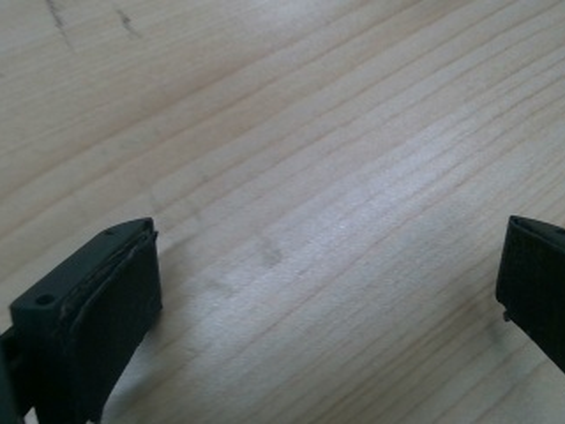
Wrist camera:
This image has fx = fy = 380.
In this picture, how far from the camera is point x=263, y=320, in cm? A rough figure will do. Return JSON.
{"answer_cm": 10}

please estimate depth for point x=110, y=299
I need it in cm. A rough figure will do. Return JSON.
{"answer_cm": 7}

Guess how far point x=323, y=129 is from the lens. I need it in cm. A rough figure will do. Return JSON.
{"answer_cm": 13}

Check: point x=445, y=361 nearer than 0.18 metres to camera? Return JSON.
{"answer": true}

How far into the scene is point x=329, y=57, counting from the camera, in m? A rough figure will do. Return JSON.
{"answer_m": 0.14}

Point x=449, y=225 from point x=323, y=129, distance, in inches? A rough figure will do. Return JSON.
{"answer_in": 2}

